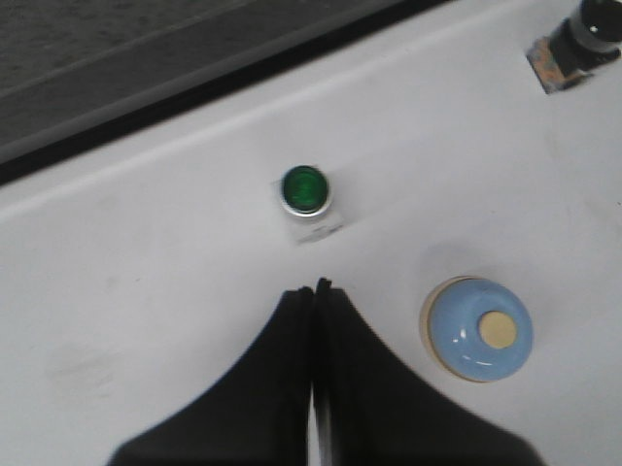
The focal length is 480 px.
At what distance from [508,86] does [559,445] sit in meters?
0.23

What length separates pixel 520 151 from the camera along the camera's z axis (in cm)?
32.2

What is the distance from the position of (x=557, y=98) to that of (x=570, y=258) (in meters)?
0.11

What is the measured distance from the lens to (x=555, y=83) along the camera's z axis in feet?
1.05

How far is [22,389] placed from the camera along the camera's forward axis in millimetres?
283

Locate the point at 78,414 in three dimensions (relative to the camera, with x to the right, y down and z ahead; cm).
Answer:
(-13.7, 11.9, 28.2)

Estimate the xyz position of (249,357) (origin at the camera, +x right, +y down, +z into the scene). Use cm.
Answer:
(-1.1, 2.6, 8.5)

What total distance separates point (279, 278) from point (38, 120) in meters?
0.16

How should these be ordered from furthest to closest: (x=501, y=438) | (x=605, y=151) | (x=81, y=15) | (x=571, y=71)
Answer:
(x=605, y=151) → (x=571, y=71) → (x=81, y=15) → (x=501, y=438)

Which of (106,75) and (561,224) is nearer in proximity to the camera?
(106,75)

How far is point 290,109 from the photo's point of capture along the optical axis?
0.32 m

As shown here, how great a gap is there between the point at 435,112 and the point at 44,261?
27.1 cm

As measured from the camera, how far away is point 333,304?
0.11 metres

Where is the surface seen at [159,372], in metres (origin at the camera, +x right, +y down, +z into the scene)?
(-0.091, 0.097, 0.288)

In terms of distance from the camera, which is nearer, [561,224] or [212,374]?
[212,374]

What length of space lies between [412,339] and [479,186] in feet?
0.36

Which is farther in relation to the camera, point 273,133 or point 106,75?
point 273,133

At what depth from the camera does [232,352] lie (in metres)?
0.29

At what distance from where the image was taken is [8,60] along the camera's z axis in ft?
0.73

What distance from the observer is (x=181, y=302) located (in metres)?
0.30

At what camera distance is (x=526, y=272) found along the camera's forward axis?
306 mm

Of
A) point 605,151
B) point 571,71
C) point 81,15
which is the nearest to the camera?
point 81,15

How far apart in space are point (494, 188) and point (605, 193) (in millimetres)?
74
